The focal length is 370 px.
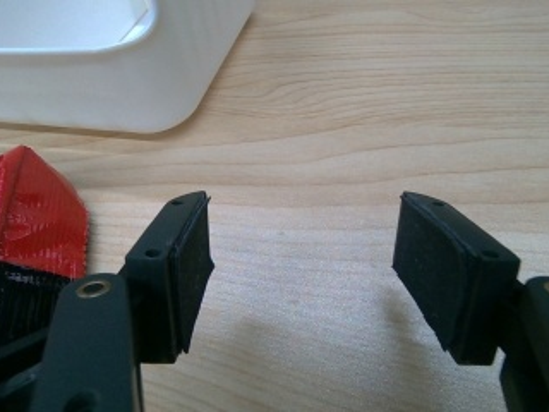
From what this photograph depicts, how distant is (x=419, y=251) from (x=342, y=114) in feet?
0.321

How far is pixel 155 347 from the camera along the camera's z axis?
2.86 inches

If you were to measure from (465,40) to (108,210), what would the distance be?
19.1cm

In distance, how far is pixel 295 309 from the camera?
119 mm

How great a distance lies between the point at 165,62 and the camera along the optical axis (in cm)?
14.1

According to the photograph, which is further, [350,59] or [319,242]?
[350,59]

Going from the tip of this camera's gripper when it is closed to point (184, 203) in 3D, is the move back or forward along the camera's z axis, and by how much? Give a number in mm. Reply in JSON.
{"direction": "back", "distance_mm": 21}

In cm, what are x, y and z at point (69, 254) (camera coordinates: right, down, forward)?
(-7.3, 1.7, 13.2)

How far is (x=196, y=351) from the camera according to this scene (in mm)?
115

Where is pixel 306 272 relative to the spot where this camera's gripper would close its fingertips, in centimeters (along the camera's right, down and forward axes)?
(0.3, 1.6, 1.3)

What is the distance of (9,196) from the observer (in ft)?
0.407

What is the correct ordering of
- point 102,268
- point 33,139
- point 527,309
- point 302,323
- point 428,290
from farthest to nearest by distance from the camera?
point 33,139, point 102,268, point 302,323, point 428,290, point 527,309

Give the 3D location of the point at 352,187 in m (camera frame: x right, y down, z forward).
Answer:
(0.030, -0.007, 0.144)

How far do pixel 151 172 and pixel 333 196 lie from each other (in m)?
0.080

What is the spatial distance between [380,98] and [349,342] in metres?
0.112

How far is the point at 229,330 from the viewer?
0.385ft

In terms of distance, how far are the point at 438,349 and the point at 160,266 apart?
84 mm

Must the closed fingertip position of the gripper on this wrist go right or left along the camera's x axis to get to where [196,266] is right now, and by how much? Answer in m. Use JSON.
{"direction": "left", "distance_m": 0.026}

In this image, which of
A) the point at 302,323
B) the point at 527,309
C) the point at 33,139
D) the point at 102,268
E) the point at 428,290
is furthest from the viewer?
the point at 33,139

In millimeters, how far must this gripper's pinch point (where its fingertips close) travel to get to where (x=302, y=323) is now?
30

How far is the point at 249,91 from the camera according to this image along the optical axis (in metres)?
0.189

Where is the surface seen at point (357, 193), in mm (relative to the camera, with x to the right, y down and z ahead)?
(32, -5, 142)

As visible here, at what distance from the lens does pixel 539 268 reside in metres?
0.117

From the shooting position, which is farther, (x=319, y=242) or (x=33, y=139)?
(x=33, y=139)

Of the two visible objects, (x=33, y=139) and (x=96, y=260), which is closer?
(x=96, y=260)

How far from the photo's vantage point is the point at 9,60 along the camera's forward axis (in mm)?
135

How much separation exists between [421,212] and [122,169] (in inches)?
5.20
